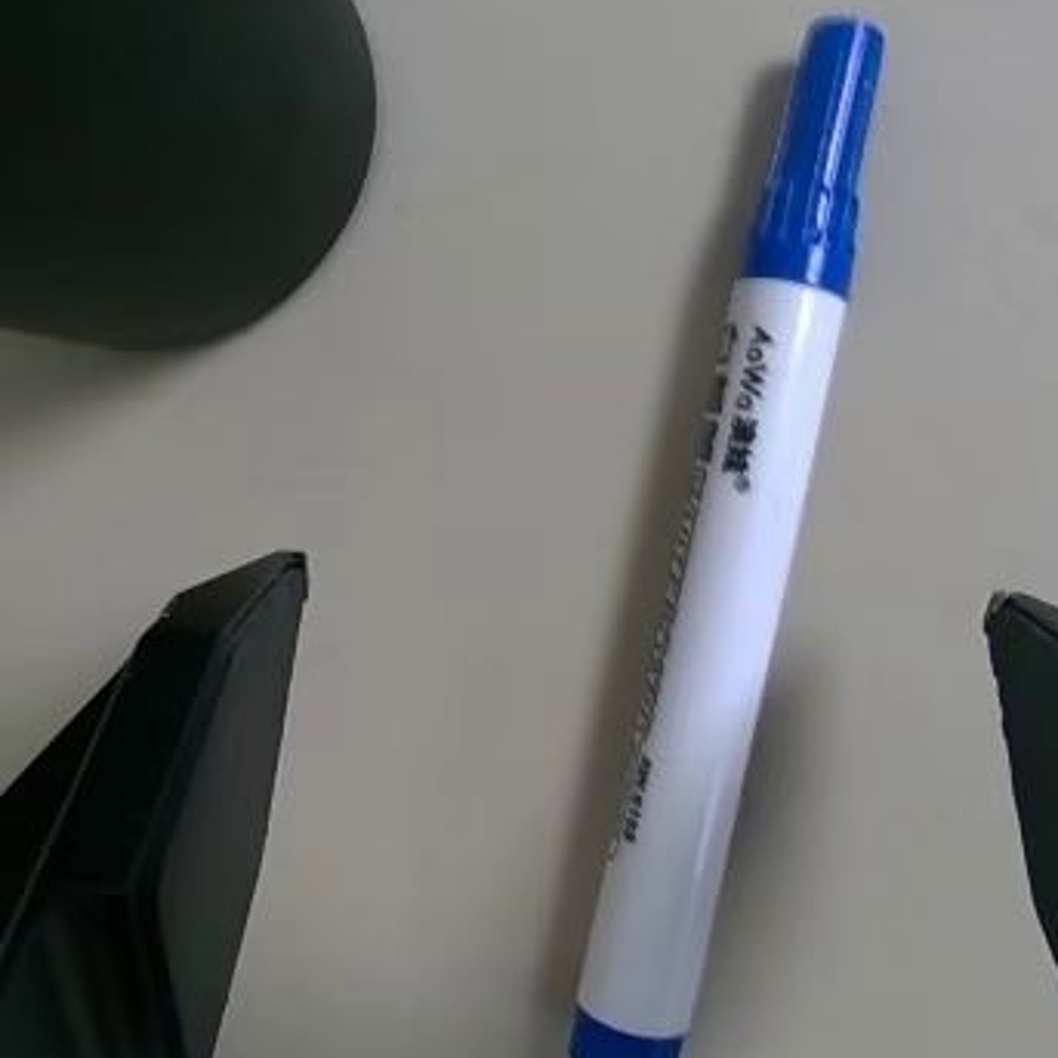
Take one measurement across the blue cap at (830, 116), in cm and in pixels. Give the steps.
Actual size ≈ 3.2 cm
Edges: (795, 283), (851, 20)
Size in pixels = √((851 - 795)² + (283 - 20)²) = 269 px
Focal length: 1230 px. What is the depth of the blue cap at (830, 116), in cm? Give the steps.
Depth = focal length × actual size / size in pixels = 1230 × 3.2 / 269 = 14.6 cm
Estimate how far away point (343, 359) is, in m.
0.158
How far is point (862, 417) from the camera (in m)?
0.150
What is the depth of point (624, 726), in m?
0.155
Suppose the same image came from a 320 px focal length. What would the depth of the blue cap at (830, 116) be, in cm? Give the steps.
Depth = focal length × actual size / size in pixels = 320 × 3.2 / 269 = 3.8 cm
